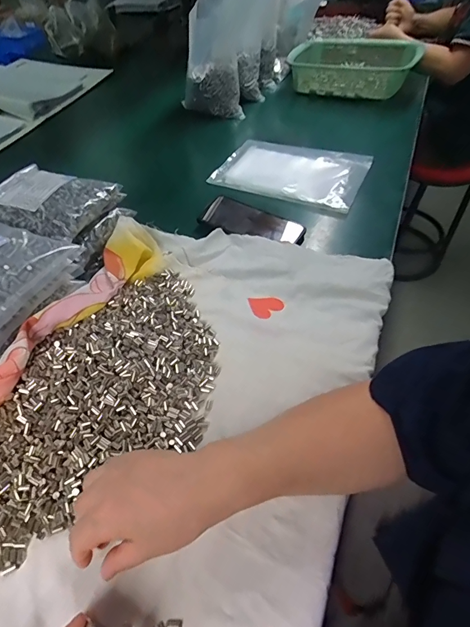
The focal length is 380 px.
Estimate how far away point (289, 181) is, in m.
0.714
